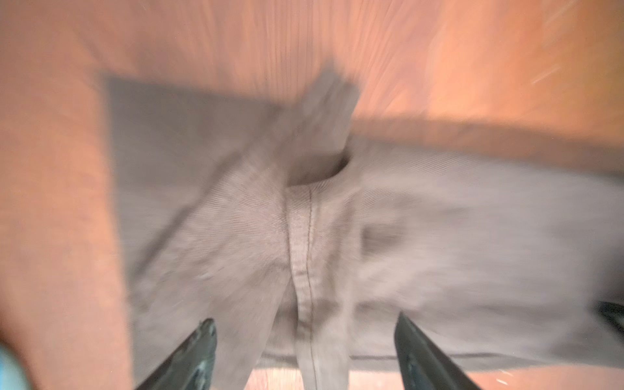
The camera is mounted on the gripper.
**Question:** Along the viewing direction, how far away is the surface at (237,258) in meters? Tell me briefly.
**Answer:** 0.187 m.

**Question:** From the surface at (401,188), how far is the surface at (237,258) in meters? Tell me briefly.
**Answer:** The distance is about 0.155 m.

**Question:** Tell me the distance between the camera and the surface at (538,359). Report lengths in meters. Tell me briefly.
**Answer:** Roughly 0.260 m.

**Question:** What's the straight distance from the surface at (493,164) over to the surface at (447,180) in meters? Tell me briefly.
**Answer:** Straight line: 0.047 m.

